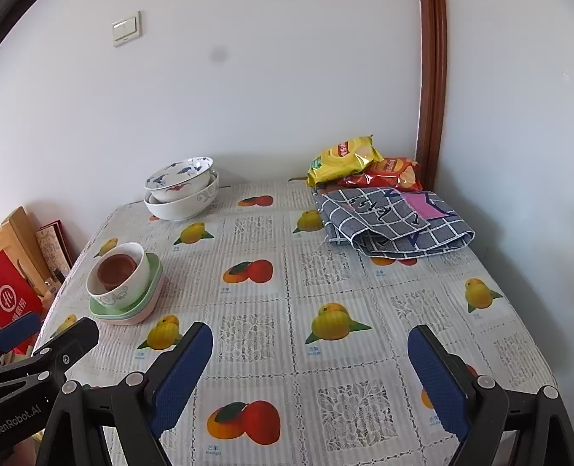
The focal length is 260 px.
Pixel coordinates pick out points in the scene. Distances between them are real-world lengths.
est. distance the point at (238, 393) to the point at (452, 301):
329 mm
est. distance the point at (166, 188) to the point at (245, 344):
382 mm
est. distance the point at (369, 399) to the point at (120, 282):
397 mm
